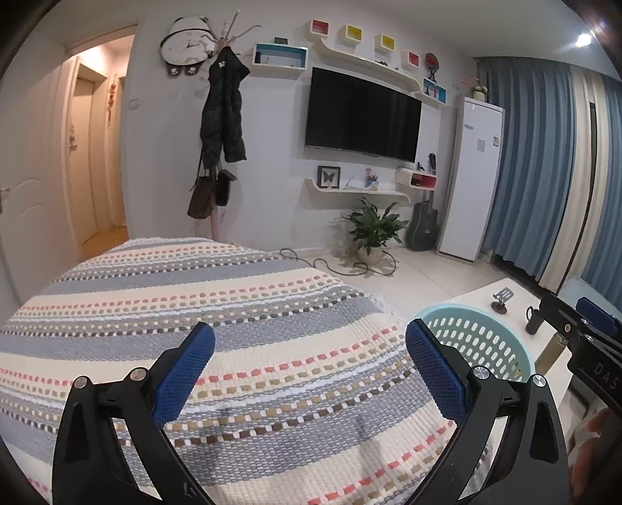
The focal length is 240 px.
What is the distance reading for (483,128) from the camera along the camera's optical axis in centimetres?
164.7

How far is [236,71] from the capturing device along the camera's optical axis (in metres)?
0.925

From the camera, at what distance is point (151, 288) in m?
0.264

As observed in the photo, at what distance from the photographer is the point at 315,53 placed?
131.3 cm

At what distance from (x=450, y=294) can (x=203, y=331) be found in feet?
6.434

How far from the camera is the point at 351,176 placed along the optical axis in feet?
6.168

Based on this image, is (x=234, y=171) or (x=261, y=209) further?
(x=261, y=209)

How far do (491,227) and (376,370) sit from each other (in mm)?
2767

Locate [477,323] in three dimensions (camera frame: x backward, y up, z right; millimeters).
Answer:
(-406, -141, 353)

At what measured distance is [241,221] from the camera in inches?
67.42

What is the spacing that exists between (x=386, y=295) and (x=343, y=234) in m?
0.717

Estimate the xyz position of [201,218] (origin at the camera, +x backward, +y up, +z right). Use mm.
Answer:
(-1287, 227, -639)

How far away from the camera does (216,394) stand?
6.35 inches

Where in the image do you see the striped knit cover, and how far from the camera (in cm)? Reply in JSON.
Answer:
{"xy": [241, 311], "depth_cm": 25.9}

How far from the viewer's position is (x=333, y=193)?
1.891 metres

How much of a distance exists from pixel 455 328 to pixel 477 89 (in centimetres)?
263.4

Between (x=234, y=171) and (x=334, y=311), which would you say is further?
(x=234, y=171)

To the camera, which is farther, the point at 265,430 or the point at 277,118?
the point at 277,118
